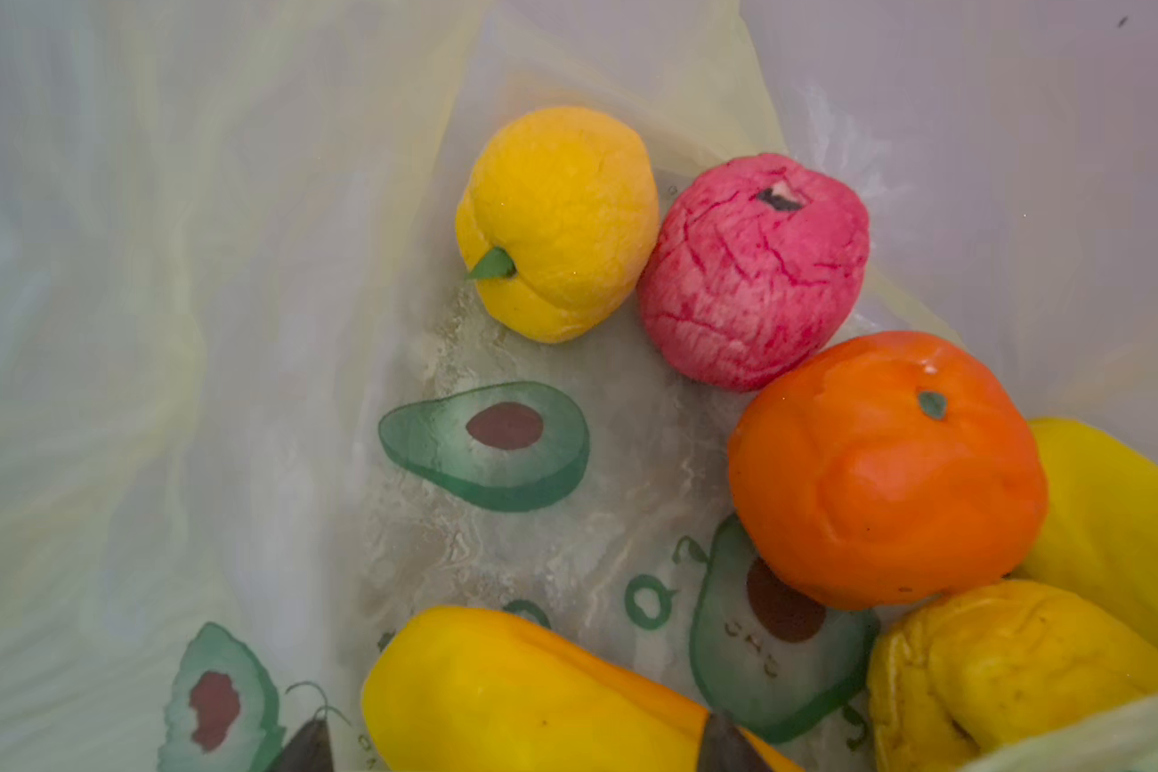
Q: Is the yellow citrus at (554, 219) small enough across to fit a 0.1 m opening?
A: Yes
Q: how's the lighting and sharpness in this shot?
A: dim, hazy and a bit soft
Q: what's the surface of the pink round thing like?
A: it's wrinkled all over with darker crease lines.
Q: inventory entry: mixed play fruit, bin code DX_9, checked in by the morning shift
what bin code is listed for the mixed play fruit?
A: the bin code listed is DX_9.
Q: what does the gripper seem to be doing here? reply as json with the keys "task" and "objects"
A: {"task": "picking up or placing items", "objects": "fruit-like items"}
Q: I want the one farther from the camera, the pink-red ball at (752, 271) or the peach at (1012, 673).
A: The pink-red ball
